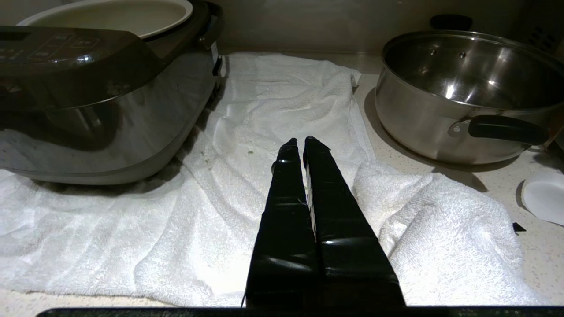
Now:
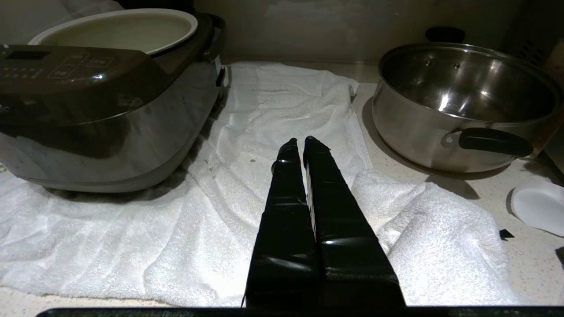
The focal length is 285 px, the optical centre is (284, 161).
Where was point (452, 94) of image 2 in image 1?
[457, 85]
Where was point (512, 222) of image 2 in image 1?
[523, 215]
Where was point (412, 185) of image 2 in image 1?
[418, 176]
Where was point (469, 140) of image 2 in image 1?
[480, 127]
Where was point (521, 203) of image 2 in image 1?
[532, 195]
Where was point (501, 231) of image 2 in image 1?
[514, 224]
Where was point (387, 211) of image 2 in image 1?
[392, 204]
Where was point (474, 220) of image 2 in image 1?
[486, 212]
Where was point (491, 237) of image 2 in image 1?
[504, 230]
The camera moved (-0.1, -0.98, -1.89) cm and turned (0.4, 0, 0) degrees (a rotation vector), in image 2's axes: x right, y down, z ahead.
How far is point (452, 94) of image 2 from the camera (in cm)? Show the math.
Same point in image 1: (457, 85)
Lens distortion: small
With the camera's turn undone = (457, 85) rotated by (-0.4, 0, 0) degrees = (457, 87)
Parallax in y = 87 − 94 = -7 px, too small to triangulate
Depth by eye ≈ 52.7 cm
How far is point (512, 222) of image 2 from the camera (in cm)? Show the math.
Same point in image 1: (523, 215)
Lens distortion: small
With the camera's turn undone = (523, 215) rotated by (-0.4, 0, 0) degrees = (523, 217)
Parallax in x = 523 − 512 = 11 px
Pixels from centre = 523 − 284 = 239 px
Depth = (focal length × move right − pixels from centre × move ahead) / parallax = (285 × (-0.1) − 239 × (-1.89)) / 11 = (-28.5 − (-451.71)) / 11 = 423.21 / 11 = 38.5 cm
